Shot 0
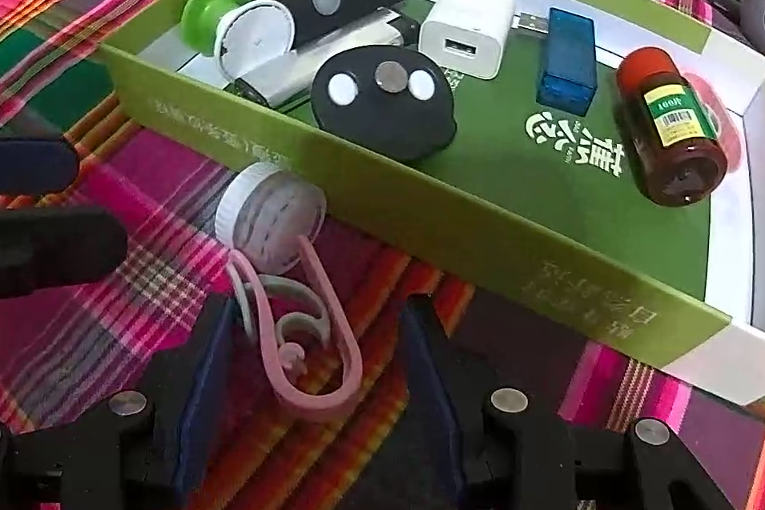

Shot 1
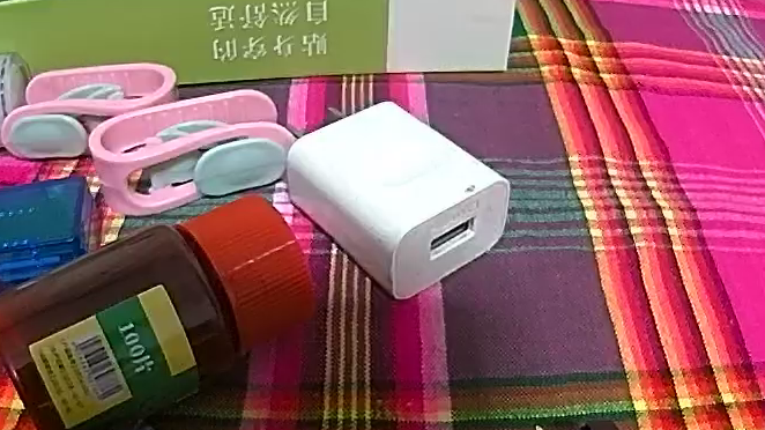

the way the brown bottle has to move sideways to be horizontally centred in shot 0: left.
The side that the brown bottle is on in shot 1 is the left.
